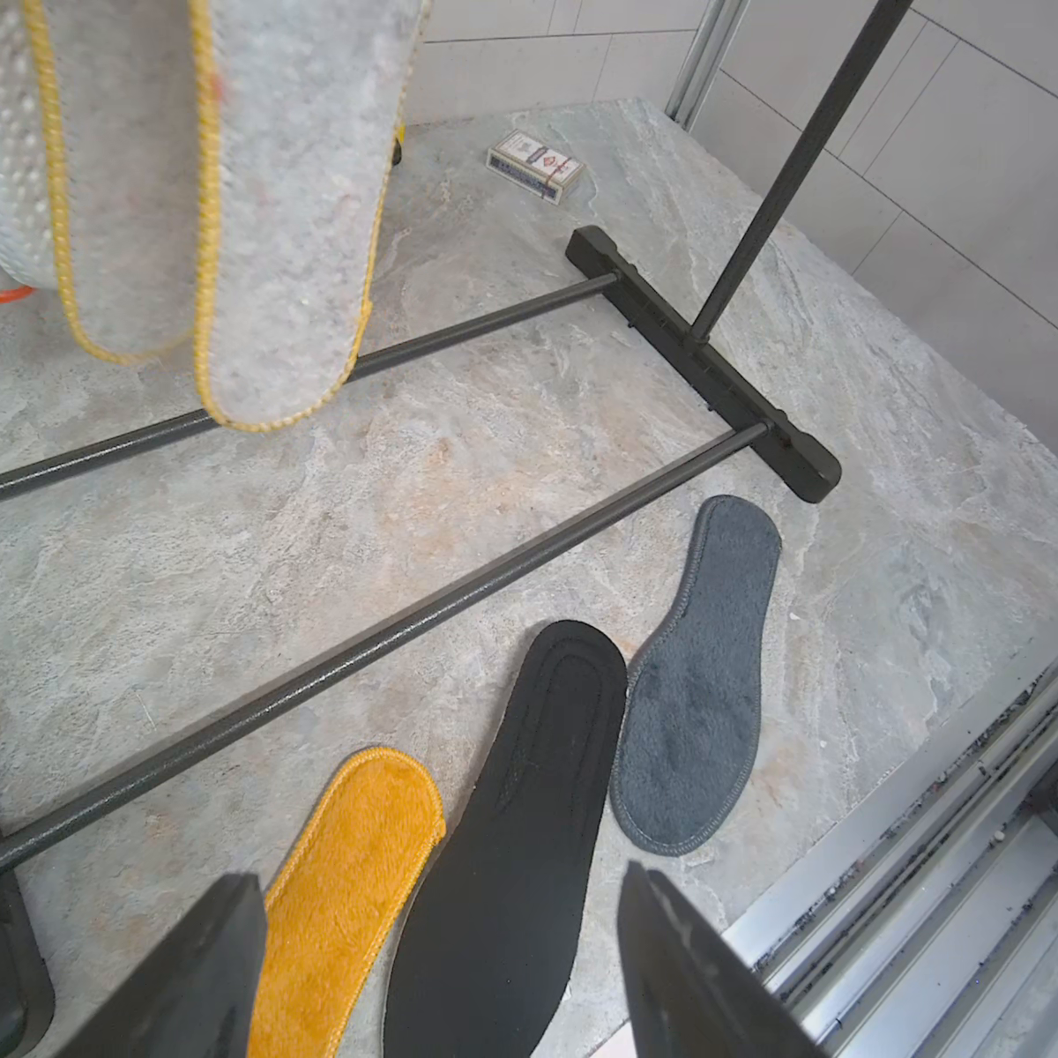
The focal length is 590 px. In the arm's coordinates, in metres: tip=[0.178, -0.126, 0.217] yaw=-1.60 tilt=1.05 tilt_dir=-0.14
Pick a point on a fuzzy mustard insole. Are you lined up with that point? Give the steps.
Fuzzy mustard insole: at (342, 887)
Where the gripper would land, going straight down: (363, 933)
Gap right in the image ~ -0.011 m
Gap up in the image ~ 0.018 m
Image right, in the arm's axes = (cos(yaw), sin(yaw)) = (cos(-1.60), sin(-1.60)) = (-0.029, -1.000)
Image up, in the arm's axes = (-sin(yaw), cos(yaw)) = (1.000, -0.029)
Move = gap right * image right + gap up * image up = -0.011 * (-0.029, -1.000) + 0.018 * (1.000, -0.029) = (0.018, 0.010) m
Goal = tip + move = (0.178, -0.126) + (0.018, 0.010) = (0.196, -0.116) m
Distance to move = sqrt(0.018**2 + 0.010**2) = 0.021 m
Lined up (within 0.02 m)? 0.021 >= 0.02, so no
